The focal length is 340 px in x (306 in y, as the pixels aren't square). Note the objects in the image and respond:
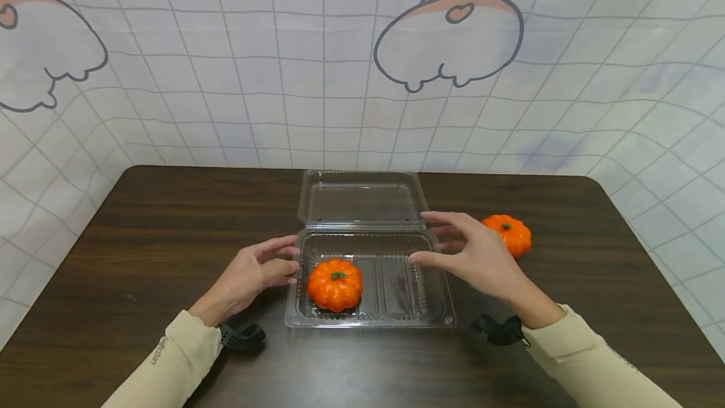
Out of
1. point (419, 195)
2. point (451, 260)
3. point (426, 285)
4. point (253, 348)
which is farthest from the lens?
point (419, 195)

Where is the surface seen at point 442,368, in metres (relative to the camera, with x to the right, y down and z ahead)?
(0.107, 0.249, 0.478)

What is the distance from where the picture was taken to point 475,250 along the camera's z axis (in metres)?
0.411

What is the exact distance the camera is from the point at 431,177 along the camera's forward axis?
77.0 cm

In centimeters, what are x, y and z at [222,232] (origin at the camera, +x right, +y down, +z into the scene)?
(-26.5, 6.1, 61.7)

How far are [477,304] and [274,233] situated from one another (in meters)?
0.369

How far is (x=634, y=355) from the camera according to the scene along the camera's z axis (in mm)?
477

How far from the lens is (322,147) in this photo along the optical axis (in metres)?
0.659

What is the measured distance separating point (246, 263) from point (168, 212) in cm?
28.6

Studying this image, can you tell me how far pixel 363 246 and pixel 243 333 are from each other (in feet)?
0.801

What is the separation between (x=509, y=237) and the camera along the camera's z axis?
0.560 meters

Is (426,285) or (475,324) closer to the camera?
(475,324)

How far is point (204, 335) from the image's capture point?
0.398 metres

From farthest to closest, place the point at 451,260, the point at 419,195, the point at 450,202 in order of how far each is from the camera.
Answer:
the point at 450,202, the point at 419,195, the point at 451,260

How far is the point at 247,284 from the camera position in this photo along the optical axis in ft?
1.448

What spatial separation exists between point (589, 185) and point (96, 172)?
987 millimetres

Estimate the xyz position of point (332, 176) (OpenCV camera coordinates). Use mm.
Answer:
(-61, -62, 674)

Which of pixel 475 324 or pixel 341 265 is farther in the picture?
pixel 341 265

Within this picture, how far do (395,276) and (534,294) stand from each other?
0.218m

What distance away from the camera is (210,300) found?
421 millimetres

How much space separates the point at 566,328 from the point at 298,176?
54.6 centimetres

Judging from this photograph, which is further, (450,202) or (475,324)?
(450,202)

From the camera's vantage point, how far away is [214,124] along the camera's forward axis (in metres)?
0.607
